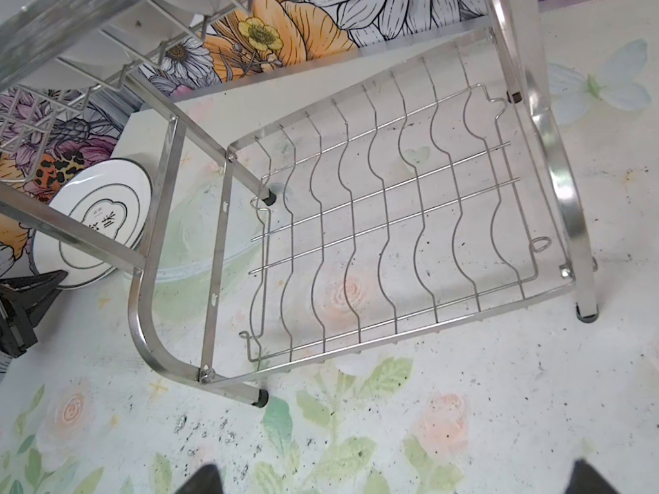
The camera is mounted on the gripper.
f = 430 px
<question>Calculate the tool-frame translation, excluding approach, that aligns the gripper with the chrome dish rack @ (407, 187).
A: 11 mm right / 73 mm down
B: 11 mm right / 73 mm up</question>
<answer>A</answer>
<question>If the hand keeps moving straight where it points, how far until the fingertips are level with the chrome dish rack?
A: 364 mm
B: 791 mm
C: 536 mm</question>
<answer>A</answer>
